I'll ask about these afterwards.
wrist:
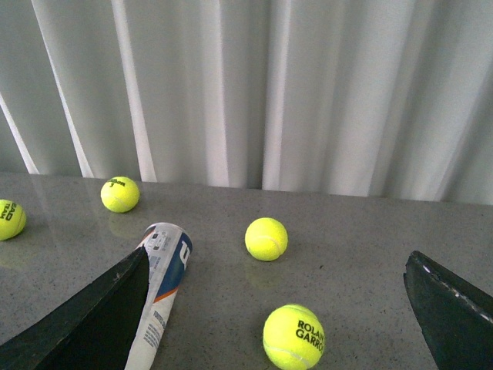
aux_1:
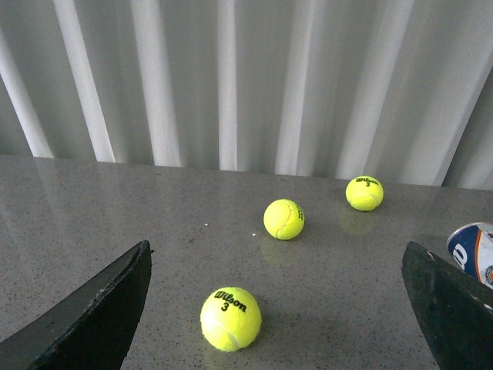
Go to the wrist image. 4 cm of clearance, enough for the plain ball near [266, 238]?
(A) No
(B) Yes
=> A
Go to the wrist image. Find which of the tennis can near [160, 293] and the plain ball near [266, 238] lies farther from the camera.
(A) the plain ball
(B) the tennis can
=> A
